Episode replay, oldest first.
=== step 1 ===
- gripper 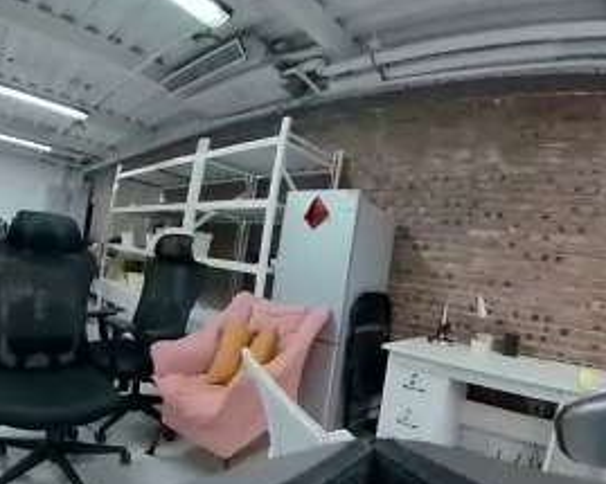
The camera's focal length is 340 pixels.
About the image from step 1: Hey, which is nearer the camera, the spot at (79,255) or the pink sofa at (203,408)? pink sofa at (203,408)
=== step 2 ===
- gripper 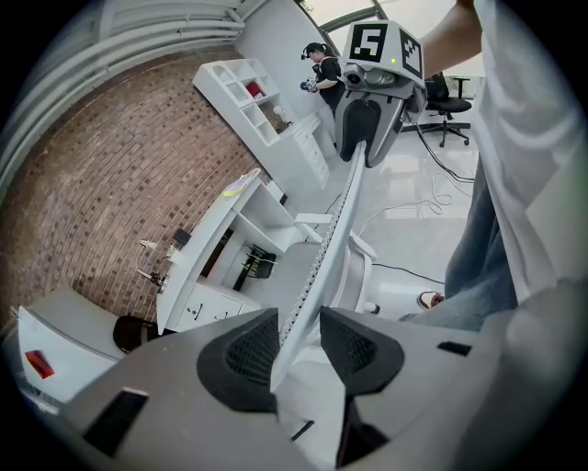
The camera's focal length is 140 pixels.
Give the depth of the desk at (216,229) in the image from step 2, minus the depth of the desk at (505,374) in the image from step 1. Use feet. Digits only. -1.5
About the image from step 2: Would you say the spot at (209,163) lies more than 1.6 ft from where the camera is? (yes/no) yes
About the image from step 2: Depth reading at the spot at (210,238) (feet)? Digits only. 2.4
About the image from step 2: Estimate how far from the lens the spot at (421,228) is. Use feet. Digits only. 2.6
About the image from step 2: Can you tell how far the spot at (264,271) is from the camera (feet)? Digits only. 4.4
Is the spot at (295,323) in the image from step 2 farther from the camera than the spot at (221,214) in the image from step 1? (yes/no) no
